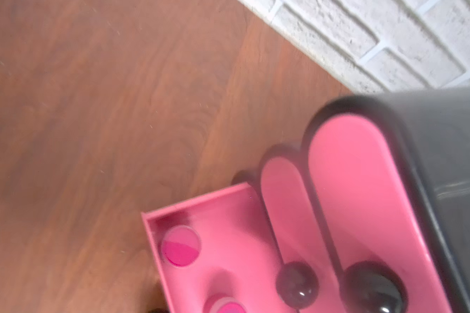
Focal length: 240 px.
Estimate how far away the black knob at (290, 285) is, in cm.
18.3
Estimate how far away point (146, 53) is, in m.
0.268
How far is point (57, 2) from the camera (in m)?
0.240
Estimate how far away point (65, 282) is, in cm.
19.0
